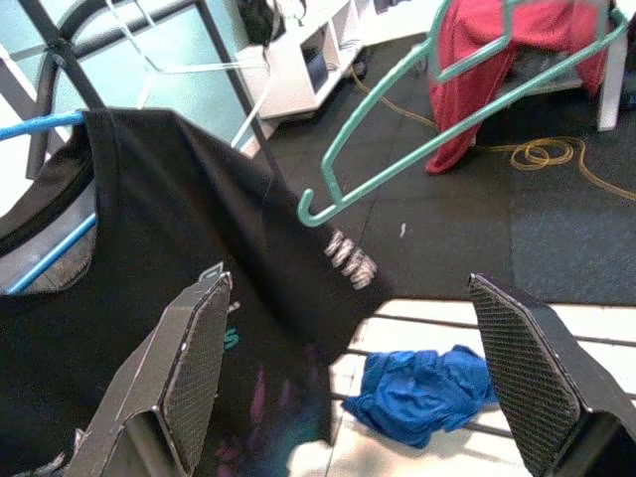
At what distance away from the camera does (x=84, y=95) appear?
0.507 meters

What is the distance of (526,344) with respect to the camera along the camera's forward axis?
8.5 centimetres

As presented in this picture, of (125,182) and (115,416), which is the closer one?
(115,416)

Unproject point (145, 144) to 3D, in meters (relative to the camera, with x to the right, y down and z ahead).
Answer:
(-0.121, -0.059, 0.281)

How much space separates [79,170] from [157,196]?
54 mm

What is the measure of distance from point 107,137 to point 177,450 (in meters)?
0.239

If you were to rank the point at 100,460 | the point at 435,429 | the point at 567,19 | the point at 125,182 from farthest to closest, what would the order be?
the point at 567,19, the point at 435,429, the point at 125,182, the point at 100,460

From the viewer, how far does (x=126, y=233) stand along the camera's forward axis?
0.285 m

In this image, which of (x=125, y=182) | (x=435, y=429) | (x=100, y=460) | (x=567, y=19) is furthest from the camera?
(x=567, y=19)

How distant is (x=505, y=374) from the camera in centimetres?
9.3

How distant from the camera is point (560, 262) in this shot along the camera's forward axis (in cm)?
100.3

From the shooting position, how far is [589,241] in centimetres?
102.4

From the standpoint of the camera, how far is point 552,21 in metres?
1.122

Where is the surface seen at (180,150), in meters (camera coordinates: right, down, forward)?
(-0.105, -0.059, 0.304)

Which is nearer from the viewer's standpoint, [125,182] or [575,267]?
[125,182]

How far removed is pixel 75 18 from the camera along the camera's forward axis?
45.5 cm

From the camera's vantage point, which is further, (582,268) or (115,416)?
(582,268)

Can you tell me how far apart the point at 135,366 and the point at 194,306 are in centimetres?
1.7

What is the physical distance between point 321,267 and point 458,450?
0.629 meters

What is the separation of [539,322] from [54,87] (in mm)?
554

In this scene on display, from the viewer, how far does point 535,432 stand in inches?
3.10

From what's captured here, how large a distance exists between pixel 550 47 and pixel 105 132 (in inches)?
49.75

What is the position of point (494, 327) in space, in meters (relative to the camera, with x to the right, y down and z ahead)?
(0.044, 0.025, 0.100)
